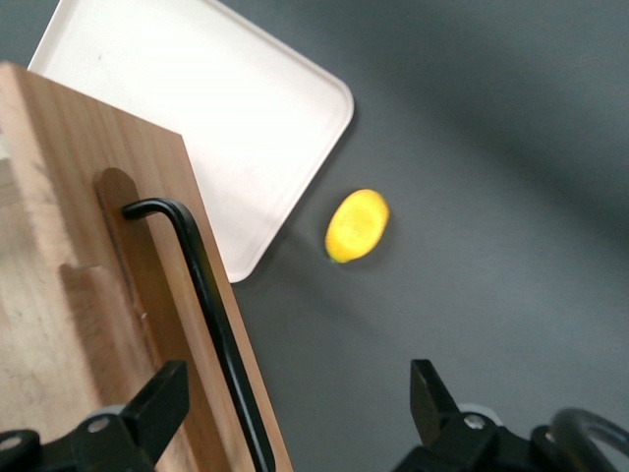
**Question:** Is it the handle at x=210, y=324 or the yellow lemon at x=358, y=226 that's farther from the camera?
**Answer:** the yellow lemon

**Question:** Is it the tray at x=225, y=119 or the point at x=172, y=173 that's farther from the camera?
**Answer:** the tray at x=225, y=119

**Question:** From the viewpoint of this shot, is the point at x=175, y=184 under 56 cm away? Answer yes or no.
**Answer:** yes

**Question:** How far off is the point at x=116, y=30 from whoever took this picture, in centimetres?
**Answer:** roughly 46.2 cm

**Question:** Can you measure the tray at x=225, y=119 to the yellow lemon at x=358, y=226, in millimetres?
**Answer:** roughly 206 mm

